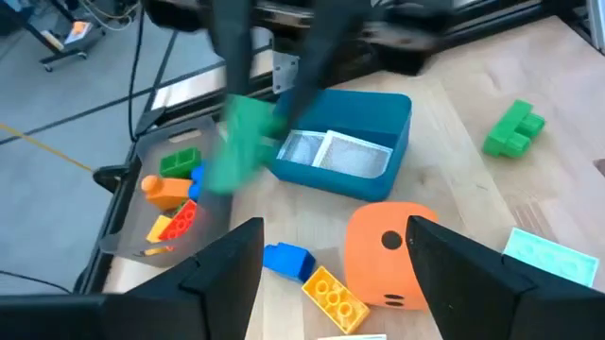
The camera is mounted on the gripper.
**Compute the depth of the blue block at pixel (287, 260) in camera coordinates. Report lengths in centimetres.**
33.5 centimetres

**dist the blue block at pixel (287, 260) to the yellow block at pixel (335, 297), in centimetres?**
6.3 centimetres

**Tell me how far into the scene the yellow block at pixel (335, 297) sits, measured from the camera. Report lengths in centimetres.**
31.0 centimetres

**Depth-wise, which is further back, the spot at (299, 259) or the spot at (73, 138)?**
The spot at (73, 138)

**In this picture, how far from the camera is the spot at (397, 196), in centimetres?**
36.9 centimetres

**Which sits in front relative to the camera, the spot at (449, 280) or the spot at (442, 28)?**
The spot at (449, 280)

